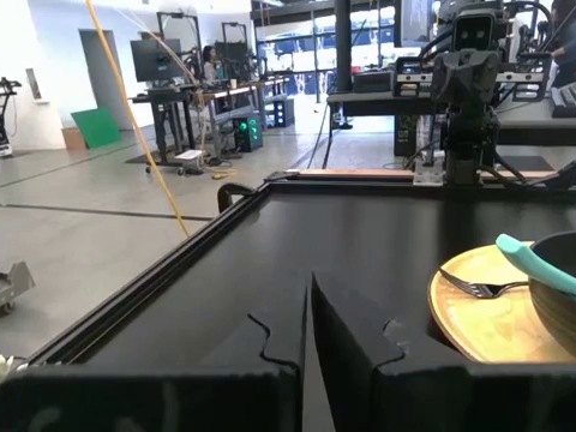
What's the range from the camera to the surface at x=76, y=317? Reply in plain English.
The depth is 1.86 metres.

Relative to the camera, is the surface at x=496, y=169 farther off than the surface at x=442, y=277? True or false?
true

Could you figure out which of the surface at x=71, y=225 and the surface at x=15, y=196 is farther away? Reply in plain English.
The surface at x=15, y=196 is farther.

